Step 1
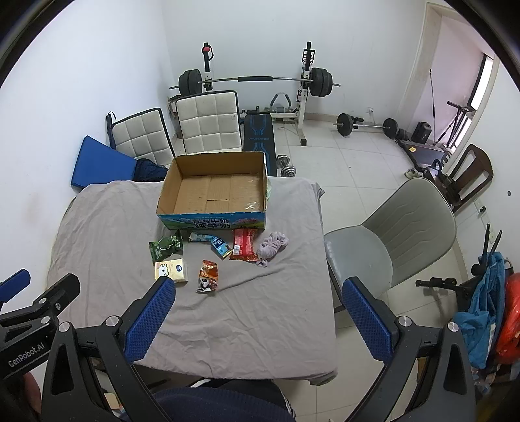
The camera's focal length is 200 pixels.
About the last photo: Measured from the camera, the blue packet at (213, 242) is 0.606 m away.
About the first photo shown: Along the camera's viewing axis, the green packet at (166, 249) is 0.581 m out.
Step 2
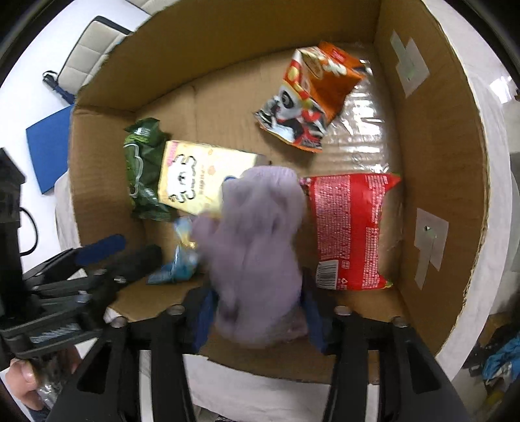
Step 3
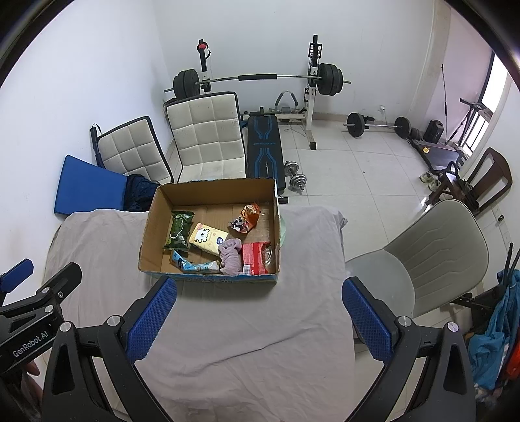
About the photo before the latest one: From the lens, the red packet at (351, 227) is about 0.132 m away.
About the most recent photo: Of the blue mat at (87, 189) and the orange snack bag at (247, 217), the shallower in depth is the orange snack bag.
